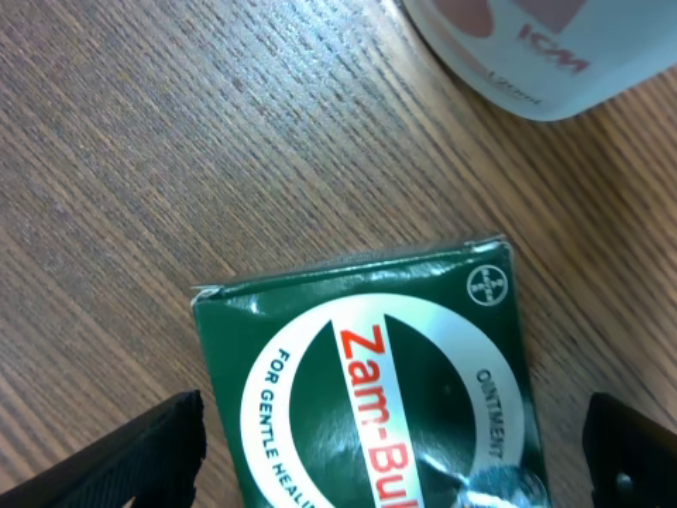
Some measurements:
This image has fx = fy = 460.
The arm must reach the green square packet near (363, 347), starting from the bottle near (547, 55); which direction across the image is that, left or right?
left

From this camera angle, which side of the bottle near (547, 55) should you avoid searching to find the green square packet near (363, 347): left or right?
right

